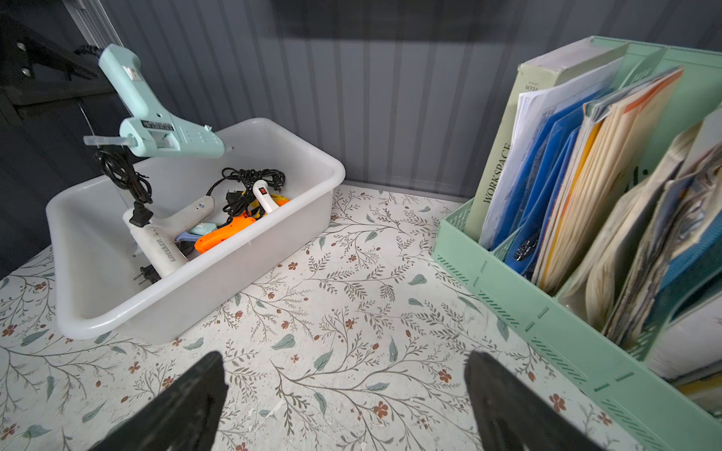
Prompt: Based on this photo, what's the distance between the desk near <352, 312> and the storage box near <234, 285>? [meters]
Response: 0.187 m

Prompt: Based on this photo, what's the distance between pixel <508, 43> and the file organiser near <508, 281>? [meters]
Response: 0.349 m

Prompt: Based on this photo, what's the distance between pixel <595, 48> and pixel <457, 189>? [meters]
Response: 0.313 m

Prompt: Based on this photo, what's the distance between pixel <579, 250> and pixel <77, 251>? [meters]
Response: 0.677 m

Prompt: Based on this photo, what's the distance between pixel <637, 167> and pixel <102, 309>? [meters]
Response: 0.696 m

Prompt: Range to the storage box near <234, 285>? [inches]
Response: 15.6 in

